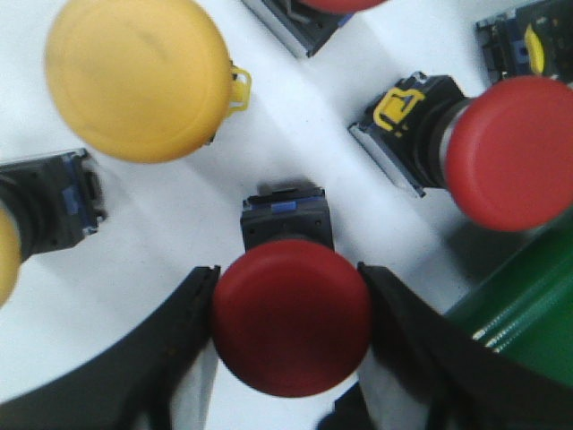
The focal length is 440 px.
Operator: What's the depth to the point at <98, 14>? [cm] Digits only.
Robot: 8.8
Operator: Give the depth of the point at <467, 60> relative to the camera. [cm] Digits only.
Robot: 17.6
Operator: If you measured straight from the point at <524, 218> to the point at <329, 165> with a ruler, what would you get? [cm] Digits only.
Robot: 8.2
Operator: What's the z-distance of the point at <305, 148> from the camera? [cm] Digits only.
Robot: 17.5
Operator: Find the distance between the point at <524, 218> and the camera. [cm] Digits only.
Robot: 10.9
